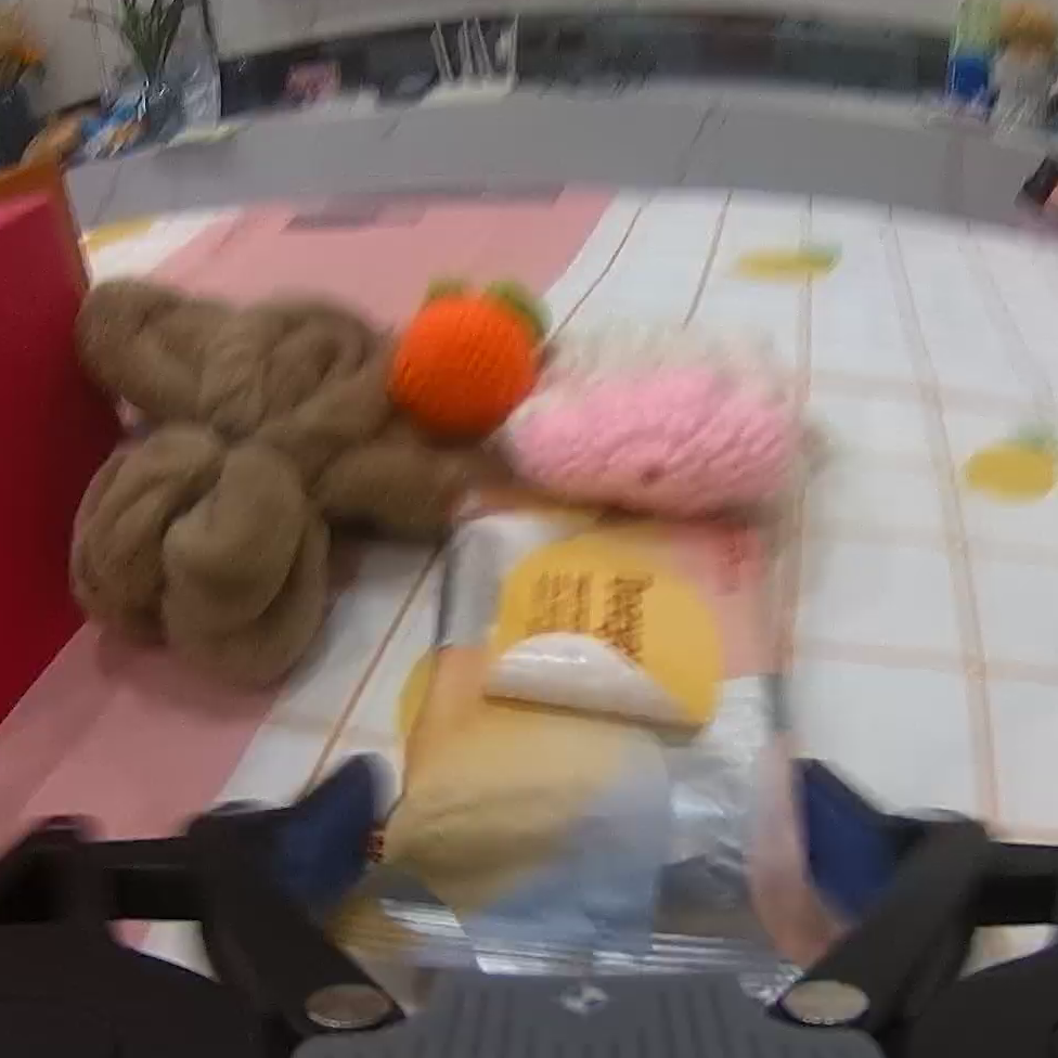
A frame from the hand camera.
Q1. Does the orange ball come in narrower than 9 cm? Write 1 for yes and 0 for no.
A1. 1

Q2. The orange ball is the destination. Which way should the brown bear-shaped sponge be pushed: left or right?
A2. Right

